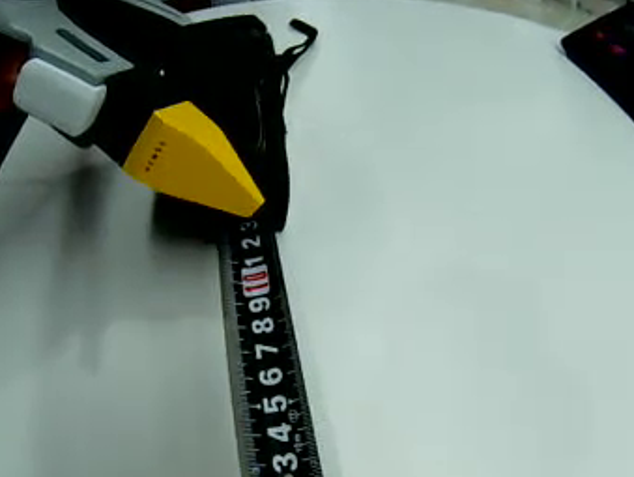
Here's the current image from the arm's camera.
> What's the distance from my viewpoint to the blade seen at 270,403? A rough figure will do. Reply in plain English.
Looking through the camera, the blade seen at 270,403 is about 11 cm away.
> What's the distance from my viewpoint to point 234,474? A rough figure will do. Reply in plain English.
Looking through the camera, point 234,474 is about 12 cm away.
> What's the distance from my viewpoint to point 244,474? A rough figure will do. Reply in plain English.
Looking through the camera, point 244,474 is about 12 cm away.
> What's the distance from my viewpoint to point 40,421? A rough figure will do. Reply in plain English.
Looking through the camera, point 40,421 is about 12 cm away.
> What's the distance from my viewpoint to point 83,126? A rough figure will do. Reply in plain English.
Looking through the camera, point 83,126 is about 12 cm away.
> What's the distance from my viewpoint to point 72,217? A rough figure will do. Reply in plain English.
Looking through the camera, point 72,217 is about 20 cm away.
